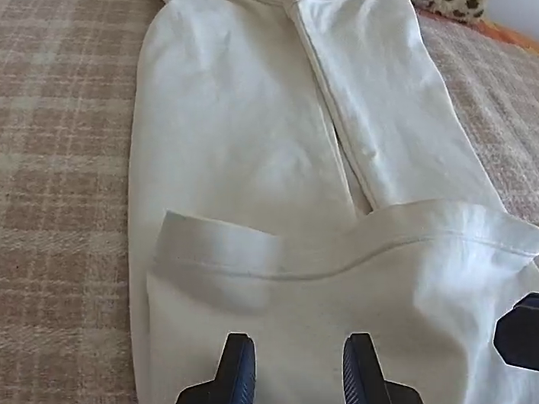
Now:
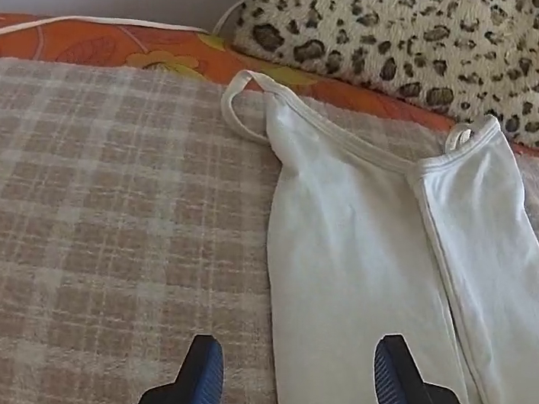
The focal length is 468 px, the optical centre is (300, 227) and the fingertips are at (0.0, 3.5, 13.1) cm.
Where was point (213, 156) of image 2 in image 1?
[103, 8]
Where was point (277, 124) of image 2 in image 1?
out of view
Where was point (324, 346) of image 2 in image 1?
[184, 135]
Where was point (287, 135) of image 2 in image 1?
out of view
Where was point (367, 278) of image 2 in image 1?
[239, 85]
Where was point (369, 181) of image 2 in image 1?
[251, 15]
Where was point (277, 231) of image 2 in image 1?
[148, 48]
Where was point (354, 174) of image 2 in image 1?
[235, 8]
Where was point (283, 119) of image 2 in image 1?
out of view
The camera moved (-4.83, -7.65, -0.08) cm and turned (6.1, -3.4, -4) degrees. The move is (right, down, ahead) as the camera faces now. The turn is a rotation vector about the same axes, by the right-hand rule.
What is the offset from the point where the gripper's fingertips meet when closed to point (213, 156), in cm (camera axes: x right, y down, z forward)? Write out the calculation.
In image 1: (103, 8)
Lens distortion: too large to triangulate
Depth by eye: about 27.8 cm
Right of the camera: about -5.3 cm
Down from the camera: about -4.3 cm
Offset = (right, down, depth) - fingertips = (-5.3, -4.3, 27.8) - (0.0, 3.5, 13.1) = (-5.3, -7.8, 14.7) cm
Between the fingers? no
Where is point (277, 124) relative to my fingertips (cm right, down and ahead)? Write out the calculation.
In image 1: out of view, so can't triangulate
Depth by eye: about 27.8 cm
Right of the camera: about -1.4 cm
Down from the camera: about -6.3 cm
Offset = (right, down, depth) - fingertips = (-1.4, -6.3, 27.8) - (0.0, 3.5, 13.1) = (-1.4, -9.8, 14.7) cm
Between the fingers? no
